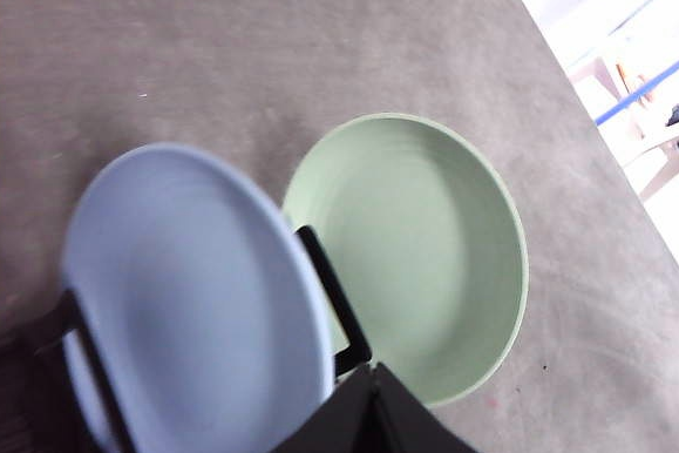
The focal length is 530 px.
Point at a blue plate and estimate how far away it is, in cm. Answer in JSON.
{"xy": [188, 309], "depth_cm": 30.1}
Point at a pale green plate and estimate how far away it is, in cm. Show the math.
Position in the image: (421, 255)
Endpoints: (347, 122), (496, 367)
Size in pixels = √((496 - 347)² + (367 - 122)²) = 287 px
Actual size ≈ 18.8 cm
Distance = focal length × actual size / size in pixels = 530 × 18.8 / 287 = 34.7 cm
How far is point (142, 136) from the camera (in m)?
0.437
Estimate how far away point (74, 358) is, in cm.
33.0
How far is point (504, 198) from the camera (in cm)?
31.5
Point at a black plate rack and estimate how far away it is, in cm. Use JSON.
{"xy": [337, 295], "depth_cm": 38.1}
